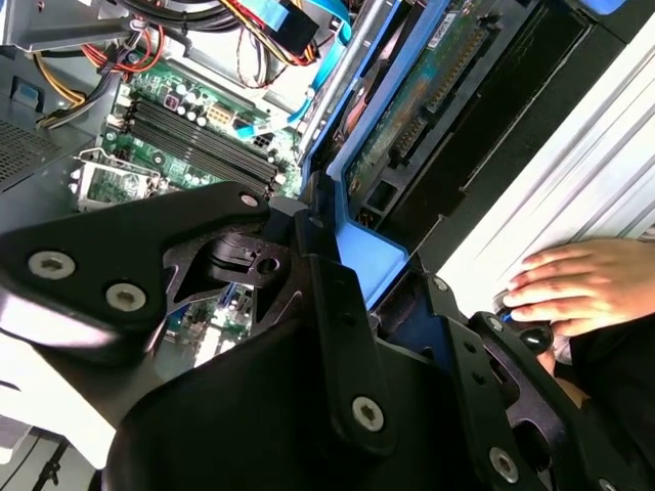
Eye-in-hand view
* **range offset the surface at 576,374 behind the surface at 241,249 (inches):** 24
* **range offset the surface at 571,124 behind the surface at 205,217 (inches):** 11
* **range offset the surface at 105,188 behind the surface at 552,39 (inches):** 11
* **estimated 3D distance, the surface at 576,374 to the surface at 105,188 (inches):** 31
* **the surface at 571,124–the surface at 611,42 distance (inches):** 8
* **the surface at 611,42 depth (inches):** 7
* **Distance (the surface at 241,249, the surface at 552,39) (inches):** 4
